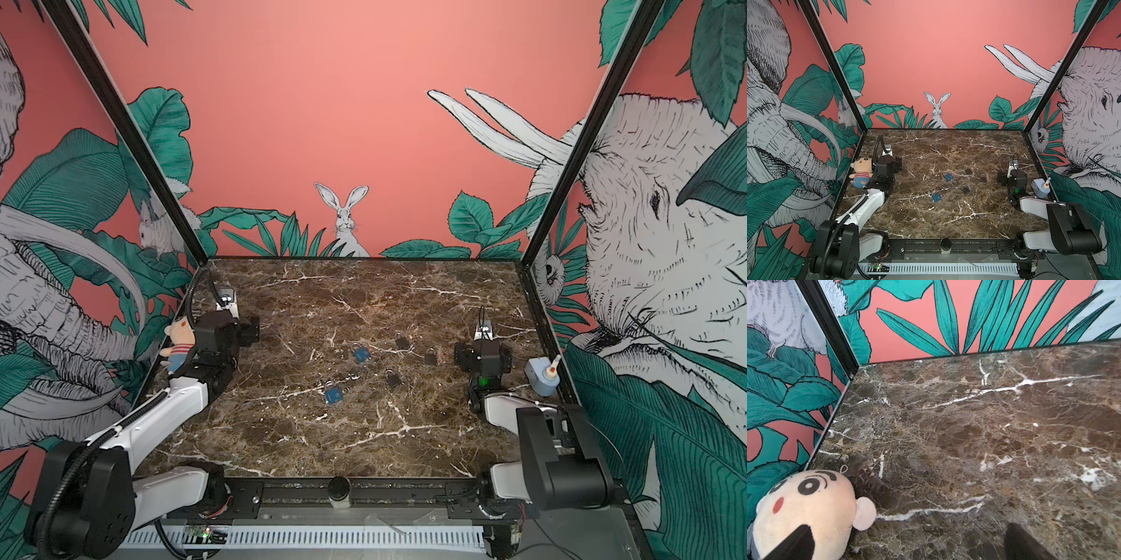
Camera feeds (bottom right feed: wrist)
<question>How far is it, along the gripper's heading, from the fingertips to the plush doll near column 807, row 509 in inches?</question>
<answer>3.4</answer>
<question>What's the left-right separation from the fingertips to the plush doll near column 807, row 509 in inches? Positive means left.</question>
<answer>+3.8</answer>
